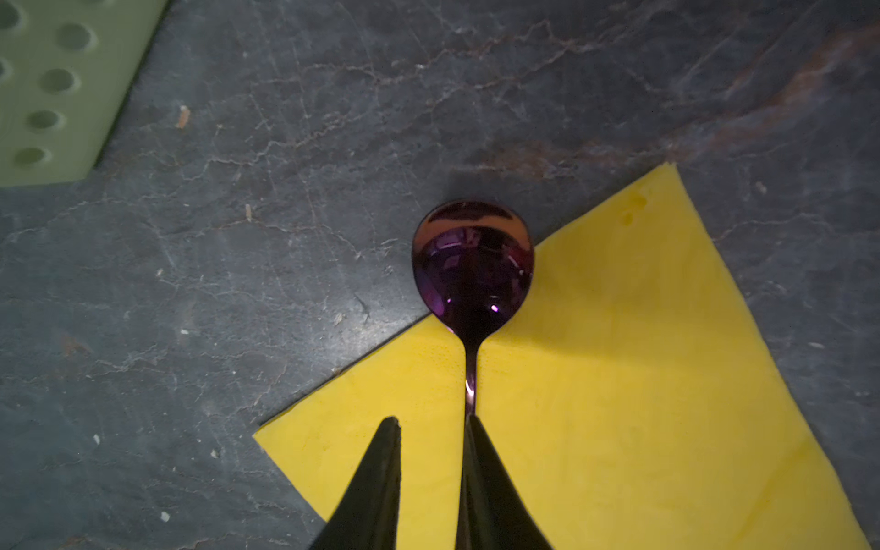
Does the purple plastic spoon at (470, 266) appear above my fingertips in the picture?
Yes.
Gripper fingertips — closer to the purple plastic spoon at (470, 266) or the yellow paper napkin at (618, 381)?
The purple plastic spoon.
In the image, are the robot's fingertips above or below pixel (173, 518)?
Above.
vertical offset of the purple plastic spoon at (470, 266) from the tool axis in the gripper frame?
Up: 1.7 inches.
